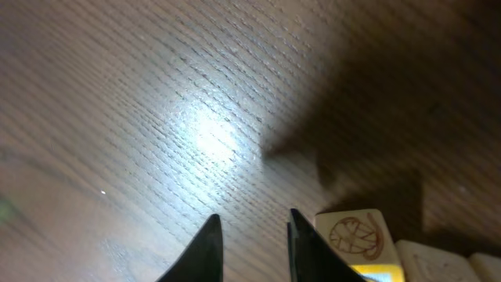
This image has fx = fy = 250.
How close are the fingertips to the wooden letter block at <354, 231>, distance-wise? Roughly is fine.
Estimated at 2in.
